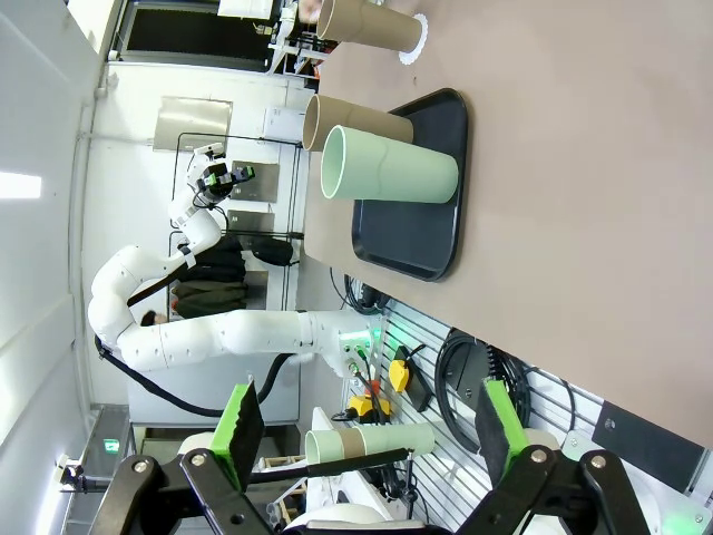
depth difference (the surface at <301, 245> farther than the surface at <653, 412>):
421 cm
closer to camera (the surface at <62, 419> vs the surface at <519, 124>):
the surface at <519, 124>
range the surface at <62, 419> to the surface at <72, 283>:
138 cm
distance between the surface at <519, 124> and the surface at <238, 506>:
43 cm
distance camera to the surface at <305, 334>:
99 cm
